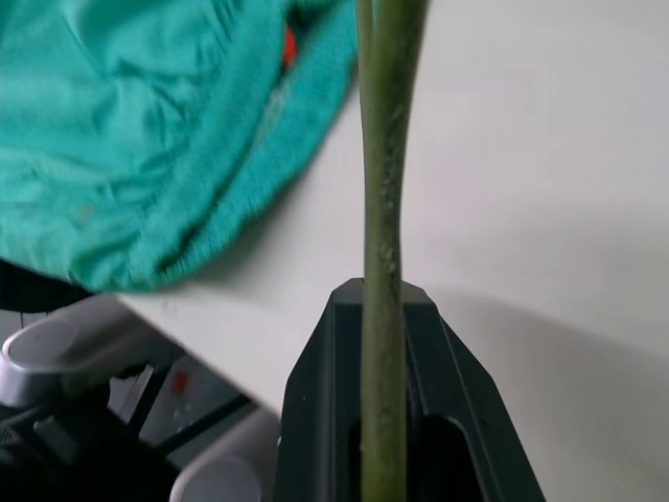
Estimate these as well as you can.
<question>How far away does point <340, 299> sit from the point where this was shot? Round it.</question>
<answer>8 centimetres from the camera.</answer>
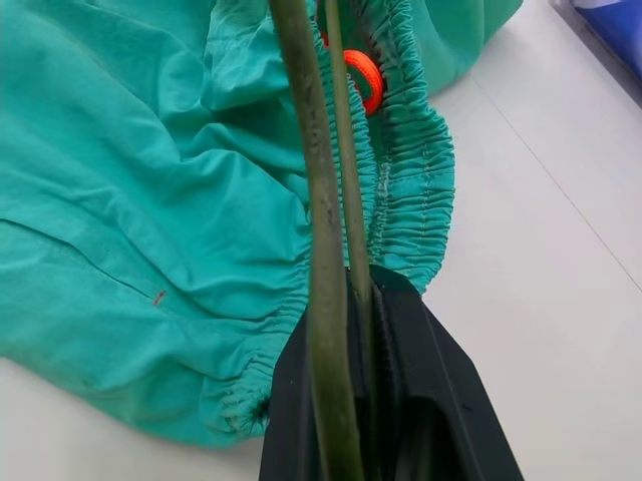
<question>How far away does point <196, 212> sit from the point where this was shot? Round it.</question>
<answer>14 centimetres from the camera.</answer>
